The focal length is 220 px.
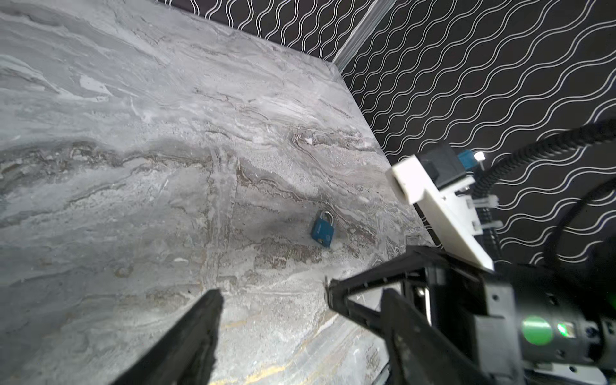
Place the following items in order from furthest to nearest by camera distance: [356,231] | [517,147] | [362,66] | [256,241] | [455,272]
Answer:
[362,66]
[517,147]
[356,231]
[256,241]
[455,272]

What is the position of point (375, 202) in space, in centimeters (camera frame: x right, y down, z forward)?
(17.6, 4.9, 51.9)

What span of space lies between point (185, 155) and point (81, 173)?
0.108 meters

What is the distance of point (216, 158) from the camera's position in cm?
33.6

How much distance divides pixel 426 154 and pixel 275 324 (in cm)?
25.7

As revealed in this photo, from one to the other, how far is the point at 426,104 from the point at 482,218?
538 millimetres

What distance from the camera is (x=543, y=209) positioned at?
17.96 inches

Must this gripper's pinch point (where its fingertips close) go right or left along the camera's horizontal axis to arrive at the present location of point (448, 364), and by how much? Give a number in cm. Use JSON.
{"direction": "right", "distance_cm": 3.9}

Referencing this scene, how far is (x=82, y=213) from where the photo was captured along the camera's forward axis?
22.2 centimetres

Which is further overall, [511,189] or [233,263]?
[511,189]

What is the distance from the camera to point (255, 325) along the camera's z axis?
0.263m

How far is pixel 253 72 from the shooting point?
1.596ft

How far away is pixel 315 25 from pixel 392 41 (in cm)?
24.1

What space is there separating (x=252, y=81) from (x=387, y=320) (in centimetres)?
48.1

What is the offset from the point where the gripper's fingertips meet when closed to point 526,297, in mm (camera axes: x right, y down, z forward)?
(142, 18, 42)

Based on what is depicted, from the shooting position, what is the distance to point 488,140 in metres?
0.509

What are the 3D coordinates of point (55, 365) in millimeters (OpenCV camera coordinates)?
(-197, 140, 173)

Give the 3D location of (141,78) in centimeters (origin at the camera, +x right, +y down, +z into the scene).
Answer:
(-24.6, -14.5, 32.7)

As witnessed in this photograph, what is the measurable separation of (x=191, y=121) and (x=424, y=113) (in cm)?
59.4

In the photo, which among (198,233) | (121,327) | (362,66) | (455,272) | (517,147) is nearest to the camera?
(455,272)

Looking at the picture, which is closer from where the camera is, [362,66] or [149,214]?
[149,214]

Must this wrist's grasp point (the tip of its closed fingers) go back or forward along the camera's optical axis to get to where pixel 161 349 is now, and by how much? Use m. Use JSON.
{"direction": "back", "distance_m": 0.031}

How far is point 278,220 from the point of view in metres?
0.348

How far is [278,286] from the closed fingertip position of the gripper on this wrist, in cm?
22.6

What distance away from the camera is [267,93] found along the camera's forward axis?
480 millimetres

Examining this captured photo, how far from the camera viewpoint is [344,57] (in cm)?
77.9
